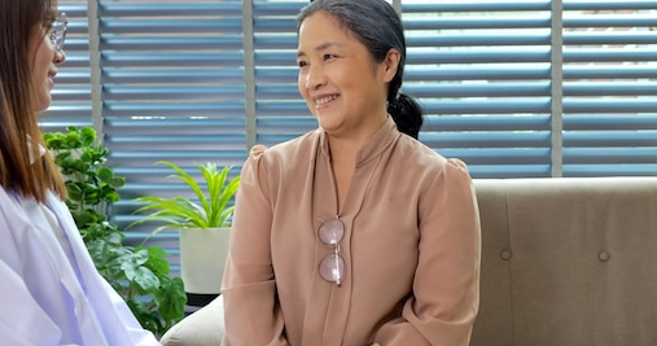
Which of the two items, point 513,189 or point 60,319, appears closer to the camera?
point 60,319

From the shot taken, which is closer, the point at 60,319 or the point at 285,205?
the point at 60,319

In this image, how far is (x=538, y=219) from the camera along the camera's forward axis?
2.87 m

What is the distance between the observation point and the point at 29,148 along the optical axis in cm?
162

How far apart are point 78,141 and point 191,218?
0.49 m

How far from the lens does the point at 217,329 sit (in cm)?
240

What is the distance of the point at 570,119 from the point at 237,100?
1293 millimetres

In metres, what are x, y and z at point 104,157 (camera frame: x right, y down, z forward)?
(-0.86, -0.06, 3.73)

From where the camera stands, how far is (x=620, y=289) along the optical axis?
2823 millimetres

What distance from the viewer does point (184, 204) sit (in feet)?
12.6

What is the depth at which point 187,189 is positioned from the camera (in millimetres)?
3867

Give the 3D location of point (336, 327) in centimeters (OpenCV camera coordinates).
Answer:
(2, 35, 219)

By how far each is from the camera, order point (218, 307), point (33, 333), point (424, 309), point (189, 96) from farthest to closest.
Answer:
point (189, 96) → point (218, 307) → point (424, 309) → point (33, 333)

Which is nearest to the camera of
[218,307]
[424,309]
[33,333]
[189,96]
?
[33,333]

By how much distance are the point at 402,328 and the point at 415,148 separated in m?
0.45

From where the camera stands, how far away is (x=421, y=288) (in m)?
2.18

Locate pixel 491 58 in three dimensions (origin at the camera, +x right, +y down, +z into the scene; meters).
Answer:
(0.63, -0.44, 3.72)

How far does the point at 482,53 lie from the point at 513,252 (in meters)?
1.11

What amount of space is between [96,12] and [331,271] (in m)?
2.04

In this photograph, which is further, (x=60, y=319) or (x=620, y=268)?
(x=620, y=268)

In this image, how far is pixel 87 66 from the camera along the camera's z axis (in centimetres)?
388

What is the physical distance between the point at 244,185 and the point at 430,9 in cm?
165

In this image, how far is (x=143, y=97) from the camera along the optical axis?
385 cm
